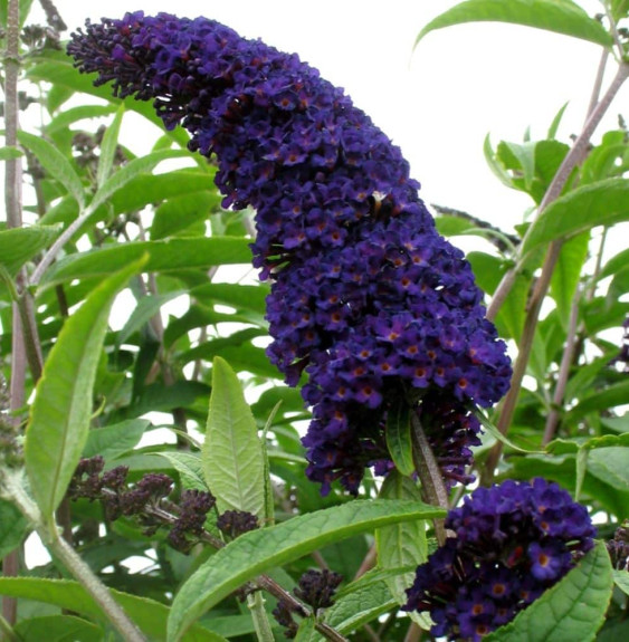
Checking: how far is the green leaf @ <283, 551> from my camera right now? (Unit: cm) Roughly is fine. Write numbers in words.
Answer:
Fifty-one centimetres.
